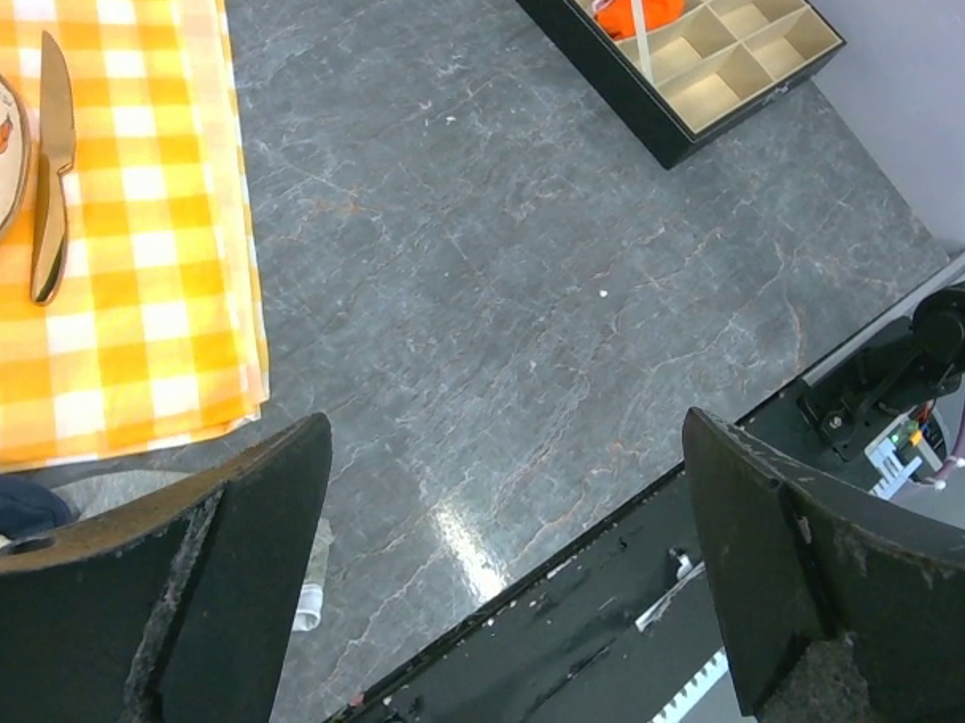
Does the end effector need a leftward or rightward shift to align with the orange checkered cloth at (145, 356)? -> left
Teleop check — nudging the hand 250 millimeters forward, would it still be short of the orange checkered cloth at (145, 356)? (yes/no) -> no
